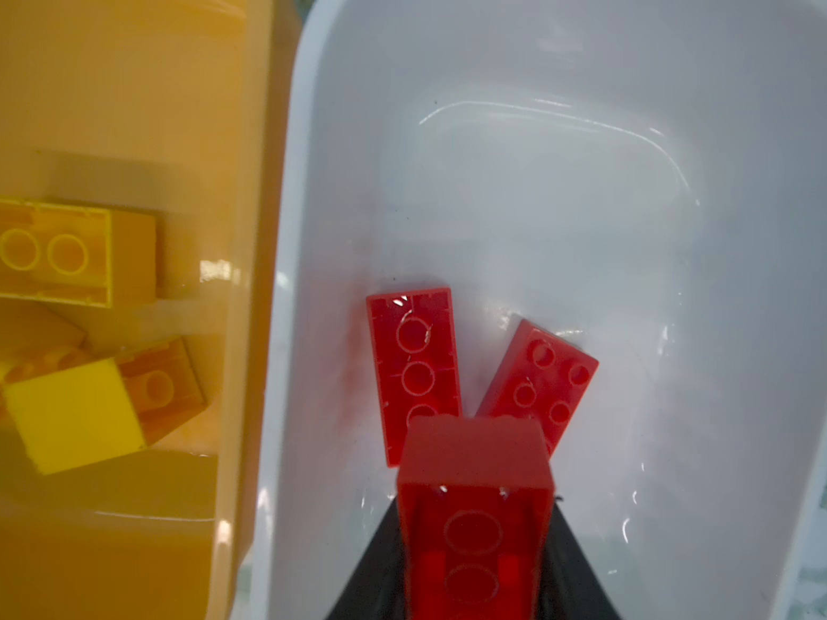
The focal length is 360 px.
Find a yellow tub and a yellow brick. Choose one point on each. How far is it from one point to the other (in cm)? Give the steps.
Yellow tub: at (96, 102), depth ≈ 13.7 cm
Yellow brick: at (50, 253), depth ≈ 12.3 cm
Difference in the image plane ≈ 5.7 cm
Depth difference = 13.7 - 12.3 = 1.4 cm
Total distance = √(difference in the image plane² + depth difference²) = √(5.7² + 1.4²) = 5.9 cm
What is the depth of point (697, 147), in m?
0.146
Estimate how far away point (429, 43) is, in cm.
11.9
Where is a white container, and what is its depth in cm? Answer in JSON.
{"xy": [634, 166], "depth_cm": 15.3}
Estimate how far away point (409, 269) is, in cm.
15.1
